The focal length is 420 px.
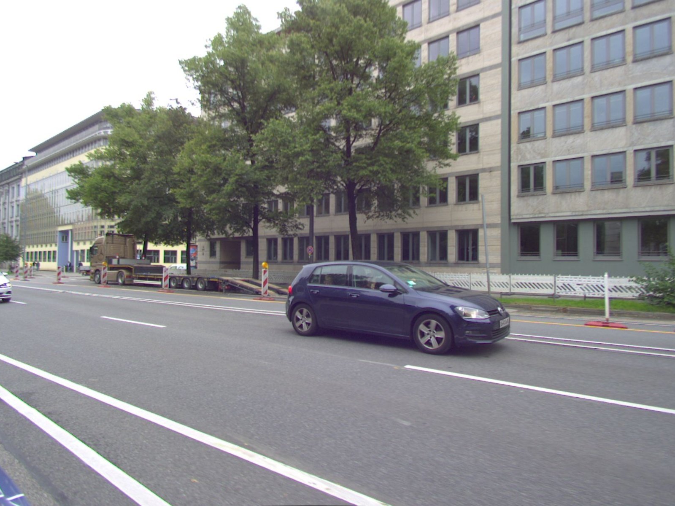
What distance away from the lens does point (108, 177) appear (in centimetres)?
3319

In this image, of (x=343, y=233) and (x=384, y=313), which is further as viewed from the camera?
(x=343, y=233)

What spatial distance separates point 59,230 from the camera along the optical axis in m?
69.8

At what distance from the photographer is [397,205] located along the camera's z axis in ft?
82.4

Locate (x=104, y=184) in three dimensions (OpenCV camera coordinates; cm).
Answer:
(-1734, -496, 3038)

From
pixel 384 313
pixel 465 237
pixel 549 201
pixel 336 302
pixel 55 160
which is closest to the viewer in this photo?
pixel 384 313

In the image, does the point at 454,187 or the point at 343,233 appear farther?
the point at 343,233

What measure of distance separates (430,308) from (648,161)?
2413cm

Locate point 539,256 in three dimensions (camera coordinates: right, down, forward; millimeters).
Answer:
(11314, 179, 24286)

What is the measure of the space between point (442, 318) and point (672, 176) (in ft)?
64.9

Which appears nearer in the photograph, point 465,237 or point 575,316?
point 575,316

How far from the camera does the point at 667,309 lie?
15312 mm

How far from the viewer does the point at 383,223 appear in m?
30.1

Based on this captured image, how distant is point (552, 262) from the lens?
77.8 feet

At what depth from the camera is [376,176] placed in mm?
20363

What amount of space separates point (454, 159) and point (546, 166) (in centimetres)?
479

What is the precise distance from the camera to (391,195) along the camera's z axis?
24549 mm

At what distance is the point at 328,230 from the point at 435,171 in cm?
1243

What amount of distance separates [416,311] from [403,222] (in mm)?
22508

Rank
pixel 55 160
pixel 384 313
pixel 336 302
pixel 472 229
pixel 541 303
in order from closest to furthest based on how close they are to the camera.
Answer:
1. pixel 384 313
2. pixel 336 302
3. pixel 541 303
4. pixel 472 229
5. pixel 55 160

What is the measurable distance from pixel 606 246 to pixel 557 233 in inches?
93.7

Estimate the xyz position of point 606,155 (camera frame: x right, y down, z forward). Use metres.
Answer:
(13.63, -4.81, 22.11)

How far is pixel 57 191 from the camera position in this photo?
2758 inches
